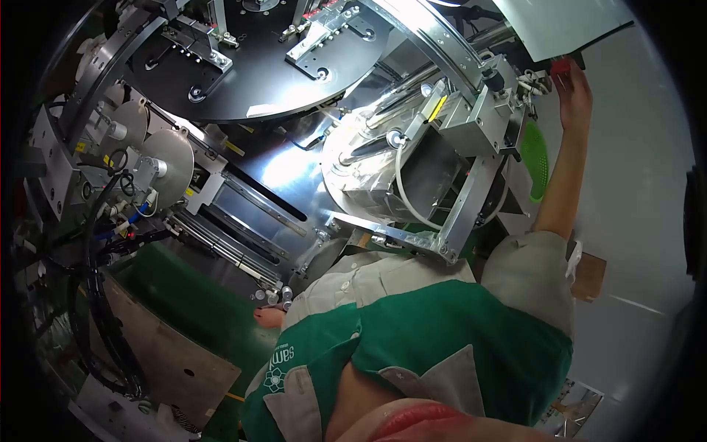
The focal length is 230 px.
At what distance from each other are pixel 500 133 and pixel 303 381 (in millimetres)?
329

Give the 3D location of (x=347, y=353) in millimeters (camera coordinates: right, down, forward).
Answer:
(-9, 131, 203)

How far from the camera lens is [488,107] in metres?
0.196

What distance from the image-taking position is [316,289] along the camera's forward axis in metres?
0.317

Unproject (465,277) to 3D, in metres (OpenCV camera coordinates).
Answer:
(0.144, 0.069, 0.269)

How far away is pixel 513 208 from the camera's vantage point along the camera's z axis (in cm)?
33.5

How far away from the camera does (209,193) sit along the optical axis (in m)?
0.465

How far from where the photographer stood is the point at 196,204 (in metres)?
0.451

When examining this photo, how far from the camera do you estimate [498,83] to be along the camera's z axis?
0.181 meters

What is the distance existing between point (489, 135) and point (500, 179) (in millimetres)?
106

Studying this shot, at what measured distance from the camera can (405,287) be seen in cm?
26.3

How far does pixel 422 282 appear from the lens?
262 millimetres

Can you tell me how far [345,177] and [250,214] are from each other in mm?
660

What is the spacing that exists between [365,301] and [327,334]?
0.063m

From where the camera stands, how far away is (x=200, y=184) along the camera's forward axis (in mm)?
453

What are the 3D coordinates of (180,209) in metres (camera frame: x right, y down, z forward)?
(-0.486, -0.041, 0.486)

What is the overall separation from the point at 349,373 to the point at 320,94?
1.180ft
